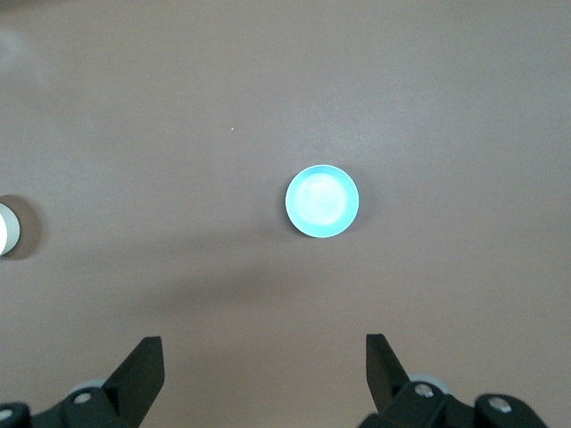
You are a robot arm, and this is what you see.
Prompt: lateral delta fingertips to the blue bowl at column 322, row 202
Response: Should be 7.4 cm right.

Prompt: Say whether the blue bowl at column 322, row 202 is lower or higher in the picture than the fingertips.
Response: In the picture, the blue bowl at column 322, row 202 appears higher than the fingertips.

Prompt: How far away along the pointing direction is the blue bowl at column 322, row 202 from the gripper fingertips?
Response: Around 43.5 cm forward.

